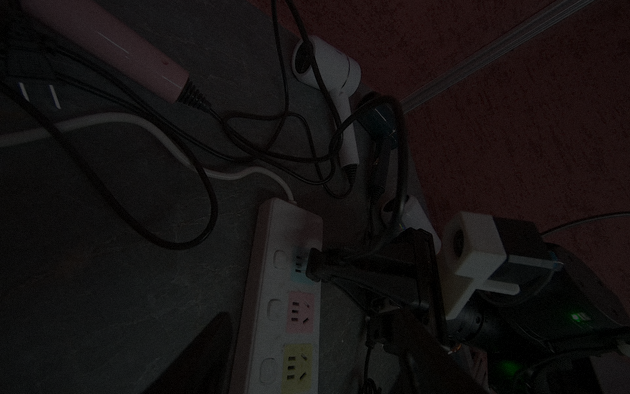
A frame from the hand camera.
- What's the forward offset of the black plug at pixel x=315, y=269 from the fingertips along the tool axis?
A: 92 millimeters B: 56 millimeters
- A: 92 millimeters
